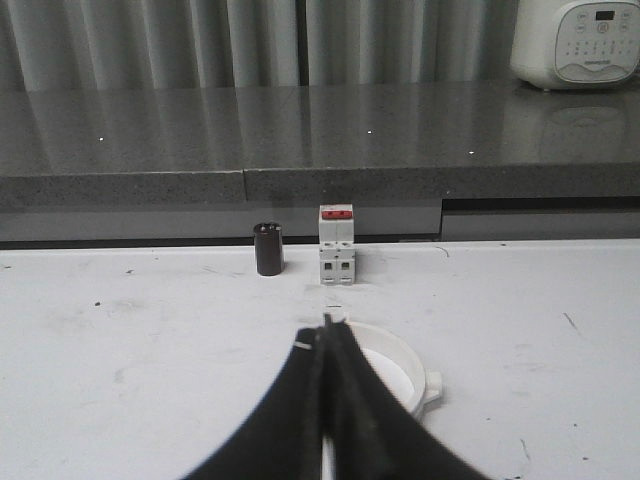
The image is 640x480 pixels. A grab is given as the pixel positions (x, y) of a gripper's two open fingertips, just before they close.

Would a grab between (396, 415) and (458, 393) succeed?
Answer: Yes

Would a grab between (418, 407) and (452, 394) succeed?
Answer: No

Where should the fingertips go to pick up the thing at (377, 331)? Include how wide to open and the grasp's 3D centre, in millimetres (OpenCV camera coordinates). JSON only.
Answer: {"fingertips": [[391, 370], [424, 361]], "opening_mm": 29, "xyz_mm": [71, 107, 385]}

